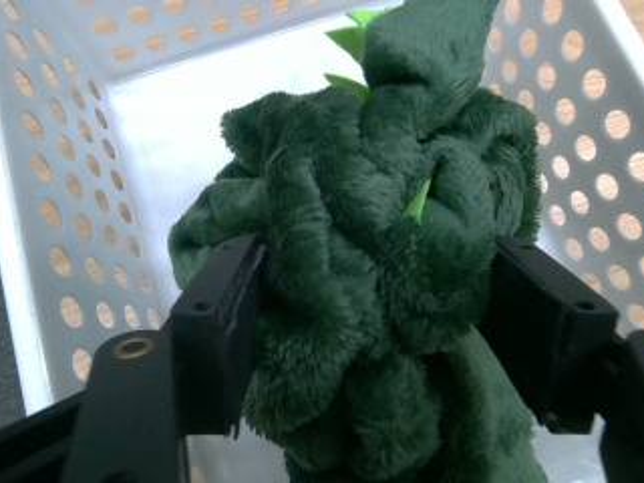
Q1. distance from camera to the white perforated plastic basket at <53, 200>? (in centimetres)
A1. The white perforated plastic basket at <53, 200> sits about 12.3 cm away.

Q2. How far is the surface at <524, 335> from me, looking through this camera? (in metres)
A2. It's 0.079 m away.

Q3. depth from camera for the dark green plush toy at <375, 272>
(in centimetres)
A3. It's 8.5 cm away.

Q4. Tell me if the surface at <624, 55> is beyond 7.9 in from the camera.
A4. no

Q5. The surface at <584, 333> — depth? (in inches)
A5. Its depth is about 2.7 in.

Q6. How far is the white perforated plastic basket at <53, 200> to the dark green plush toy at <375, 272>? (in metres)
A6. ~0.096 m

